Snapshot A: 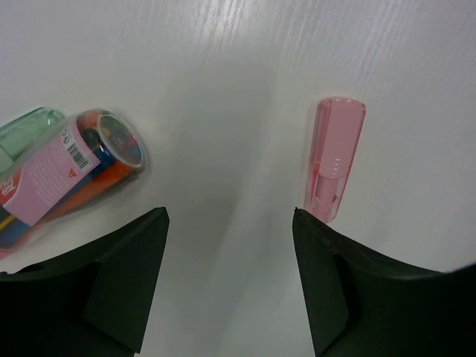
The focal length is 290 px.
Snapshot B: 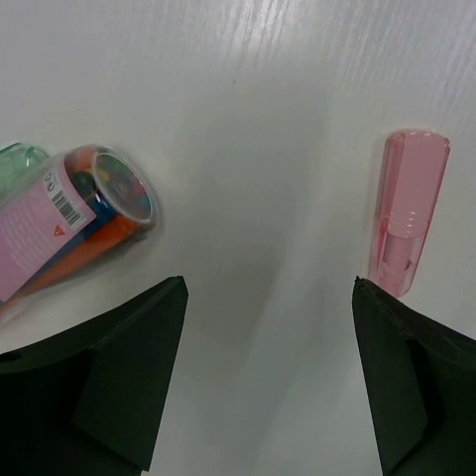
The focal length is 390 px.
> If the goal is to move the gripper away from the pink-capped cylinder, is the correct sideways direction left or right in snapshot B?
left
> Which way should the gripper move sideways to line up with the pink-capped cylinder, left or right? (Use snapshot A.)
right
